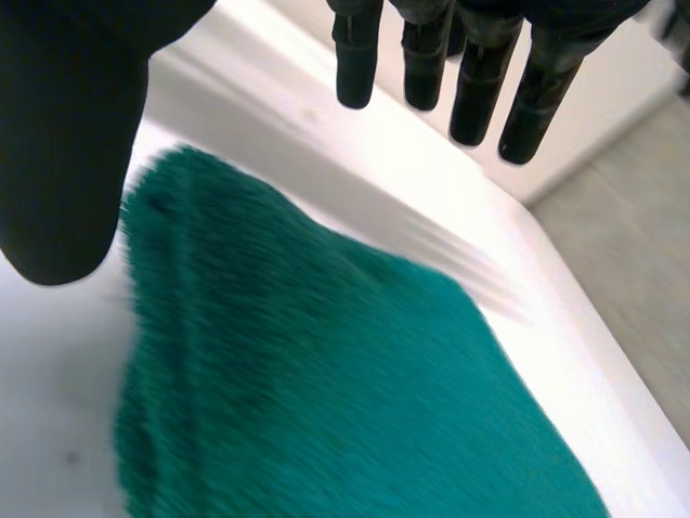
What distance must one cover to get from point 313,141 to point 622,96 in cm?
63.7

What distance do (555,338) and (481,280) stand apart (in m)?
0.116

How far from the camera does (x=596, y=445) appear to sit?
350 mm

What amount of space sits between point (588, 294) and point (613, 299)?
0.135ft

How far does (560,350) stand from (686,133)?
0.508 m

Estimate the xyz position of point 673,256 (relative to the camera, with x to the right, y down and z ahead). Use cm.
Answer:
(49.1, -0.4, 63.7)

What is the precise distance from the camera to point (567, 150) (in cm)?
78.2

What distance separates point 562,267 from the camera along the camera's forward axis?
726mm

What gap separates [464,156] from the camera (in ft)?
2.418

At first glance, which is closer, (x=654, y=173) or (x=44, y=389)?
(x=44, y=389)

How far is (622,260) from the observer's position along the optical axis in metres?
0.692

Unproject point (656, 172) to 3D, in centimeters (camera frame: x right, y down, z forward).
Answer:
(51.5, -14.2, 70.1)

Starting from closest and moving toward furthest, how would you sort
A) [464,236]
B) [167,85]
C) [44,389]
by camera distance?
[44,389] < [167,85] < [464,236]

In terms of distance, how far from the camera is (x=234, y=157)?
0.880 feet

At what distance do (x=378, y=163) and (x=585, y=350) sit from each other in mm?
331

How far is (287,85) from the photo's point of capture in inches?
15.86

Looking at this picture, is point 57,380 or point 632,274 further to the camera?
point 632,274

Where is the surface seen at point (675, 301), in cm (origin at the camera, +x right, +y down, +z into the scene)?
(47.6, 6.2, 61.4)

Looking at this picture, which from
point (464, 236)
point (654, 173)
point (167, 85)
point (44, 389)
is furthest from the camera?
point (654, 173)

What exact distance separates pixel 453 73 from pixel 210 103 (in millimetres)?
470

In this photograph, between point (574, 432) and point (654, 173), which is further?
point (654, 173)

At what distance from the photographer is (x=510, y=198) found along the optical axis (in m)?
0.805

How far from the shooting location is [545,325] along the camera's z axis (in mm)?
456
